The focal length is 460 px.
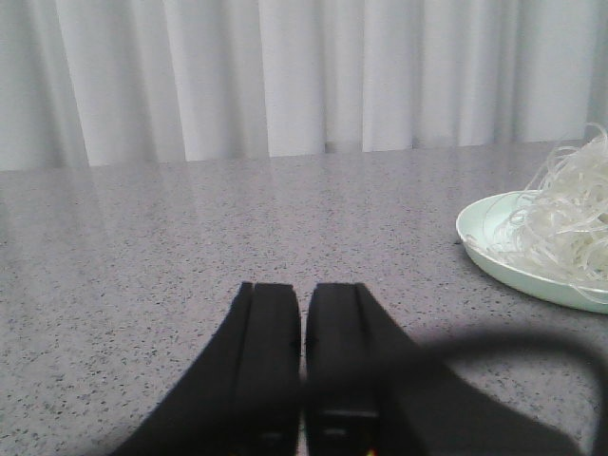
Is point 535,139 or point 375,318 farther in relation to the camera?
point 535,139

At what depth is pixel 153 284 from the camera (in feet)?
1.18

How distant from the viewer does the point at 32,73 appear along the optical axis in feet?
2.36

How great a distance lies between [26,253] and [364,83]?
0.49 metres

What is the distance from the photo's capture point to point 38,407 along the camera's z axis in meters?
0.24

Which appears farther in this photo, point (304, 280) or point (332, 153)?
point (332, 153)

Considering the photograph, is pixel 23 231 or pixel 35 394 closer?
pixel 35 394

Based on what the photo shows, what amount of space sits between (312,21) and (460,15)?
0.21 meters

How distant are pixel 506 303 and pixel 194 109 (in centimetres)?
56.9

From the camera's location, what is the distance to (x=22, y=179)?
0.72 metres

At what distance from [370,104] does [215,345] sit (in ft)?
2.15

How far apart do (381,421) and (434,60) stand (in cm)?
70.3

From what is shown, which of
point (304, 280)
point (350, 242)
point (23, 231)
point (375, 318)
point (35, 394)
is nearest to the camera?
point (375, 318)

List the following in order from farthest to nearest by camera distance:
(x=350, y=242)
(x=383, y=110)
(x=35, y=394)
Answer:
(x=383, y=110) → (x=350, y=242) → (x=35, y=394)

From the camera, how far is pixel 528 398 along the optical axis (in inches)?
8.65

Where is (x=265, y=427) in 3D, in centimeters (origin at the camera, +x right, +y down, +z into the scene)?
(-0.6, 3.3, 7.0)

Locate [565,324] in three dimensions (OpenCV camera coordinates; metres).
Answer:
(0.150, 0.067, 0.270)

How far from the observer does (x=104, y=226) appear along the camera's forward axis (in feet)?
1.62

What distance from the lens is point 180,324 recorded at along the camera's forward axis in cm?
30.4

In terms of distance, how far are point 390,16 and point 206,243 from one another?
43.8 centimetres

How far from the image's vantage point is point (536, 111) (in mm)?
705

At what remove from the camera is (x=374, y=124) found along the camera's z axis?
716 millimetres

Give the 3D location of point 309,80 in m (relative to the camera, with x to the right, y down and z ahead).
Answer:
(0.007, -0.193, 0.710)
